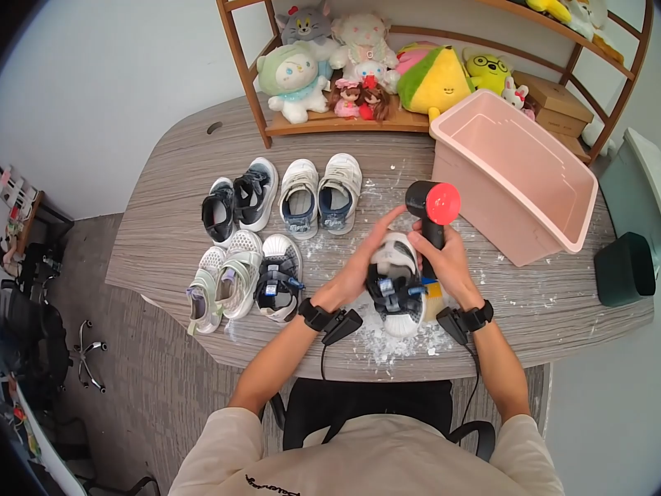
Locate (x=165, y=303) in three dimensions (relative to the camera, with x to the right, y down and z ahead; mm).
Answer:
(-400, 132, 509)

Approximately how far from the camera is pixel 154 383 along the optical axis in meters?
1.133

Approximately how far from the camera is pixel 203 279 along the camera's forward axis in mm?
441

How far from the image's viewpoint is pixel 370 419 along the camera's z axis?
45.3 cm

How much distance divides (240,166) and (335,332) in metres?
0.486

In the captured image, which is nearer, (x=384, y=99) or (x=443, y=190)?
(x=443, y=190)

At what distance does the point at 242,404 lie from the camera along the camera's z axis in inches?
12.66

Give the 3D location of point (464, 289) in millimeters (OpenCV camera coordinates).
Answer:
(198, 63, 337)

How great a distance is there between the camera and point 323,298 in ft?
1.156

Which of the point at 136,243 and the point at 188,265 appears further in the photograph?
the point at 136,243

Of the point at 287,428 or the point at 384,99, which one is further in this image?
the point at 287,428

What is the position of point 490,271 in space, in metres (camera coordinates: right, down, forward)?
(0.316, 0.047, 0.430)

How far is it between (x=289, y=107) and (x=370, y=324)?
0.519 meters

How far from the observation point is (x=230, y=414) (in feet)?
0.914

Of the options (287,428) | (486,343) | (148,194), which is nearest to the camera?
(486,343)

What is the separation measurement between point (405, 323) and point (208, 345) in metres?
0.388

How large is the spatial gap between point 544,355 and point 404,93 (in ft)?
2.153

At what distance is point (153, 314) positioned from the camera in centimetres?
130.2

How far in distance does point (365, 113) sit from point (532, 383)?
1.467m

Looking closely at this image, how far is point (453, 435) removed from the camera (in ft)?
1.557

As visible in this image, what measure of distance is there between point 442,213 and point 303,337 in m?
0.272

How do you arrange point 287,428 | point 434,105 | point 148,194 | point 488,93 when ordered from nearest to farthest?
point 488,93 < point 434,105 < point 287,428 < point 148,194

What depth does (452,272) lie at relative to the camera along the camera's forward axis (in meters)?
0.337
